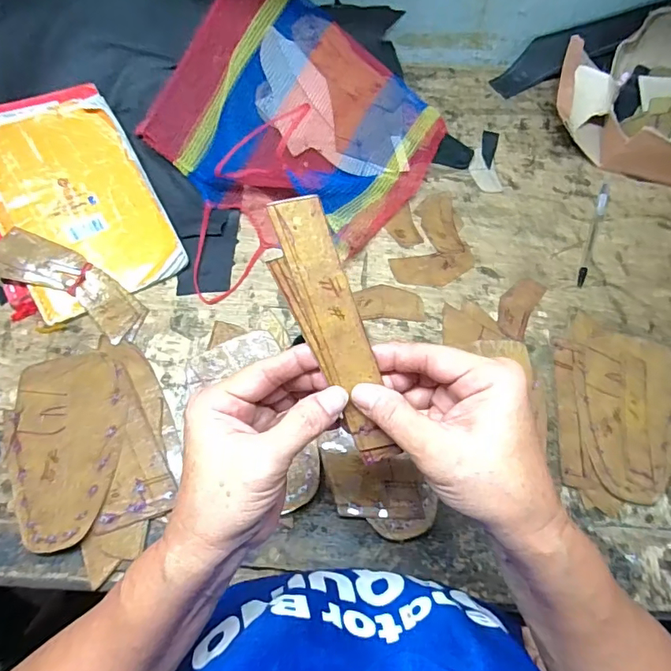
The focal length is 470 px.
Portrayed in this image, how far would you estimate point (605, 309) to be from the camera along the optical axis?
48.8cm

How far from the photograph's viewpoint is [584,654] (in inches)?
9.47

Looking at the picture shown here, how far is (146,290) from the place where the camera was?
1.580 ft

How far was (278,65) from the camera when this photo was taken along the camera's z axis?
533 mm

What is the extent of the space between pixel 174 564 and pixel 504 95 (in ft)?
2.05

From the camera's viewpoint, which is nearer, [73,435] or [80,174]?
[73,435]

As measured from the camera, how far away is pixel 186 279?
48.7 centimetres

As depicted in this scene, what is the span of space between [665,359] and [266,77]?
51.2 cm

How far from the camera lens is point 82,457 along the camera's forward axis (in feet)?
1.34

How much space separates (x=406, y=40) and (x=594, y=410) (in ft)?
1.62

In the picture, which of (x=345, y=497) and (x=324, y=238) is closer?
(x=324, y=238)

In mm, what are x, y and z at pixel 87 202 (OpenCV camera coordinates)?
(-249, -133, 474)

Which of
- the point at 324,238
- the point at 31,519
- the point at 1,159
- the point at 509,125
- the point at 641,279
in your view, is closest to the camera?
the point at 324,238

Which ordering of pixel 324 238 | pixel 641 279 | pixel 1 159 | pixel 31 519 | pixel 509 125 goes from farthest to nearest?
1. pixel 509 125
2. pixel 641 279
3. pixel 1 159
4. pixel 31 519
5. pixel 324 238

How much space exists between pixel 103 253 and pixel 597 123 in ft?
1.89

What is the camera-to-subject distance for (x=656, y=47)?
21.84 inches

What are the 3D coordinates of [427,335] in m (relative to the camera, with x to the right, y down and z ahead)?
(0.092, 0.000, 0.473)

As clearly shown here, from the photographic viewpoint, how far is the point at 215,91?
20.33 inches

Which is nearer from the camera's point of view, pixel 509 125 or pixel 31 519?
pixel 31 519

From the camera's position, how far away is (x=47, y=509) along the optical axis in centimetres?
39.1

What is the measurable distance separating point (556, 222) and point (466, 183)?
0.11 m

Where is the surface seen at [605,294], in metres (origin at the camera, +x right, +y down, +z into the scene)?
(0.282, -0.042, 0.494)

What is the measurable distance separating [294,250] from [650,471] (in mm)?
389
